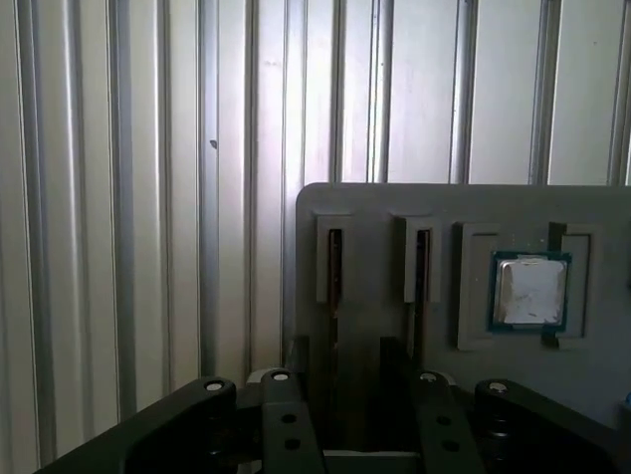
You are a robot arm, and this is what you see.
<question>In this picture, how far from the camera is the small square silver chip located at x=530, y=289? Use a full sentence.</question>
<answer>The range from the camera to the small square silver chip located at x=530, y=289 is 17.3 cm.</answer>
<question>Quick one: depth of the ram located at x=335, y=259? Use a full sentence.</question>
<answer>Looking through the camera, the ram located at x=335, y=259 is about 16.2 cm away.</answer>
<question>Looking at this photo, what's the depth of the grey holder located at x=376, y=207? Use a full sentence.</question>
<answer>The grey holder located at x=376, y=207 appears at a camera distance of 17.9 cm.</answer>
